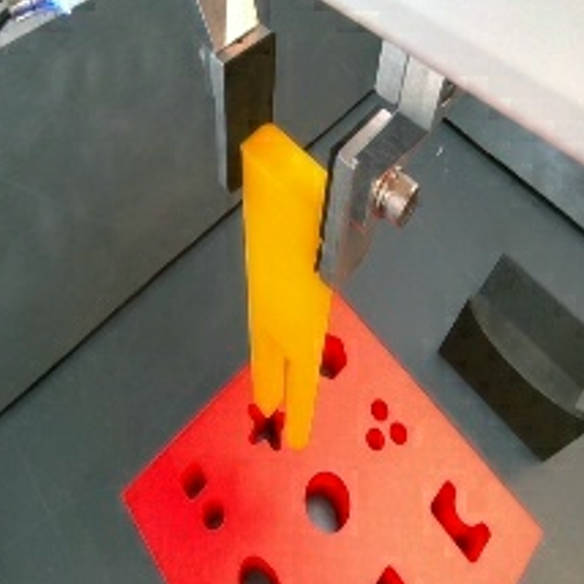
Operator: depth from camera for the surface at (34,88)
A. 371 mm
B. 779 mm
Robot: A. 371 mm
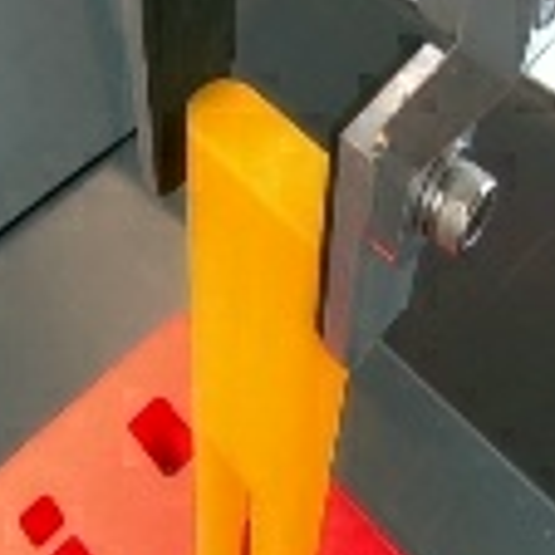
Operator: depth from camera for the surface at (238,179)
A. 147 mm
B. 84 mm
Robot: A. 147 mm
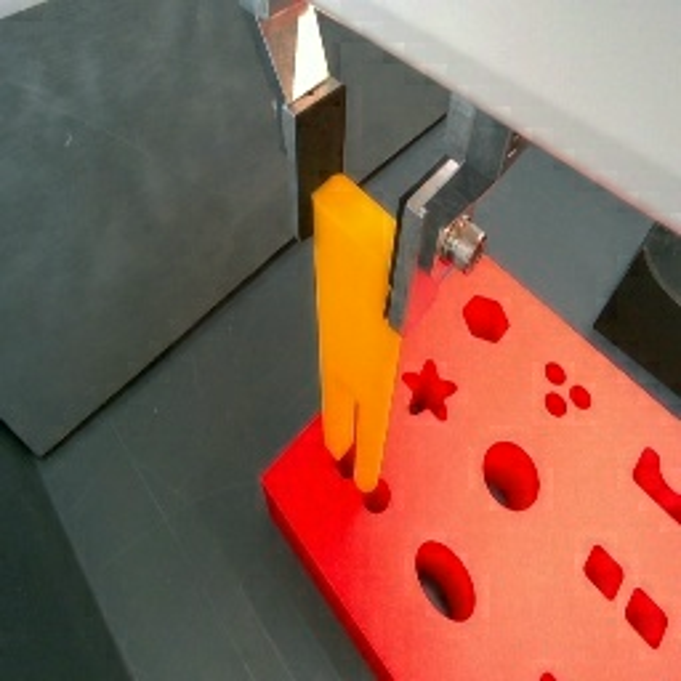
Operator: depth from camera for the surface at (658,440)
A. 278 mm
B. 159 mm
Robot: A. 278 mm
